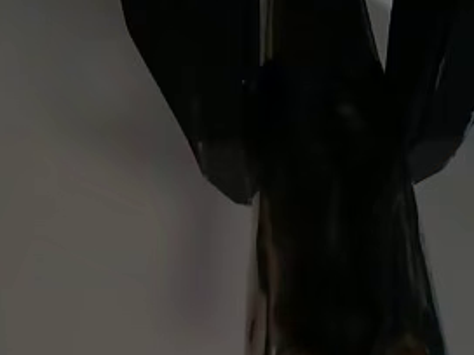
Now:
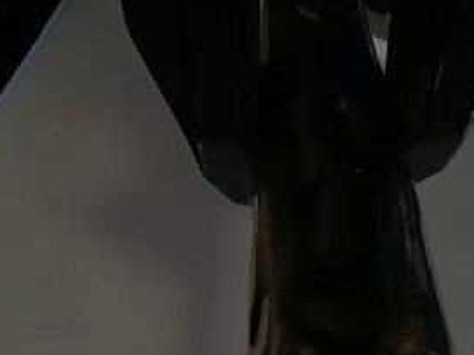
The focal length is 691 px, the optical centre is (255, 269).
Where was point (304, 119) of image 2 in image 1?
on the gripper
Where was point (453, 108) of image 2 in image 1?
on the gripper
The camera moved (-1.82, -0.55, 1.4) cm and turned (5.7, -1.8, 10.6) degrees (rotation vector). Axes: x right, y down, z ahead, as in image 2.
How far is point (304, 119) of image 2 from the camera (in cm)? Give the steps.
Same point in image 1: it moves with the camera, so can't triangulate
Depth ≈ 8.0 cm
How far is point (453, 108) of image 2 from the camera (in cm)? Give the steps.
Same point in image 1: it moves with the camera, so can't triangulate
Depth ≈ 8.2 cm
